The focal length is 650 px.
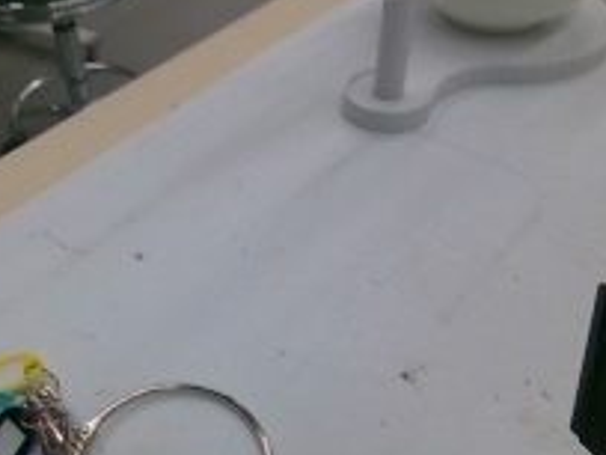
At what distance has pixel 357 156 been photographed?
0.421 meters

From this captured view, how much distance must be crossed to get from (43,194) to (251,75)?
0.186 metres

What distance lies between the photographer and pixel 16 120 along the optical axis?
1542 mm

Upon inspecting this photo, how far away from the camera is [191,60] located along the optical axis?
1.794 feet

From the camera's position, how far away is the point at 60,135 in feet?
1.540

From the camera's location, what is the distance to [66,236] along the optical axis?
36.2 centimetres

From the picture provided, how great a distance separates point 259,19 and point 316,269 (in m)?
0.333

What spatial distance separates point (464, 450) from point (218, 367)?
112mm

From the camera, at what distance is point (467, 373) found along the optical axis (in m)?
0.302

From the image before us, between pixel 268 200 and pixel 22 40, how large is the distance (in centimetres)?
185.0

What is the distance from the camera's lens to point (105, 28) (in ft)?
6.530

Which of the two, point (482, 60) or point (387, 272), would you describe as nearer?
point (387, 272)

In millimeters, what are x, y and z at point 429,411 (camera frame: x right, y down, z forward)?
(53, 80, 286)

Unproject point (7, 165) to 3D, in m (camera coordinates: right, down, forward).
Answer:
(-0.213, -0.046, 0.443)

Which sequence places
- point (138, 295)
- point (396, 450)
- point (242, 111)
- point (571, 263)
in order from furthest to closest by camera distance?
point (242, 111) → point (571, 263) → point (138, 295) → point (396, 450)

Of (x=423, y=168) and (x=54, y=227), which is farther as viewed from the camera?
(x=423, y=168)

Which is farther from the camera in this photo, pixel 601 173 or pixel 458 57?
pixel 458 57

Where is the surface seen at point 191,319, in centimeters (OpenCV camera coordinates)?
(-5.7, 4.6, 31.9)

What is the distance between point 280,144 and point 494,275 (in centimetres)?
16.0

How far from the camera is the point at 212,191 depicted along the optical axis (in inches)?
15.47

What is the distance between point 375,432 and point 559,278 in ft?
0.441

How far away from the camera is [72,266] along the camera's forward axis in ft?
1.132

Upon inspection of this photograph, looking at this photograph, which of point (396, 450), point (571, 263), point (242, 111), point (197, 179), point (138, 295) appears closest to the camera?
point (396, 450)
